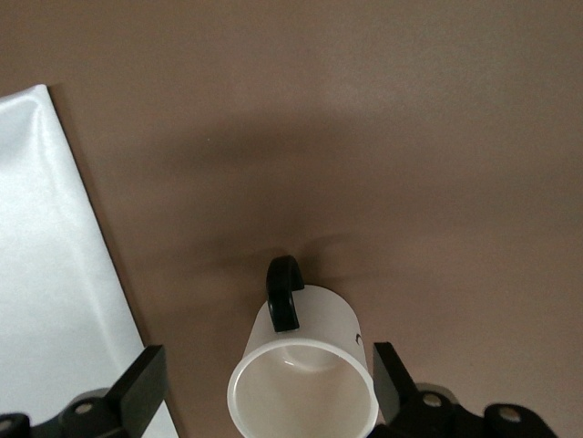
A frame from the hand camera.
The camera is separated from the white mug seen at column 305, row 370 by 309 millimeters.
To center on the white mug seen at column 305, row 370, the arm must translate right.
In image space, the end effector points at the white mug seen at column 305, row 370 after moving down.
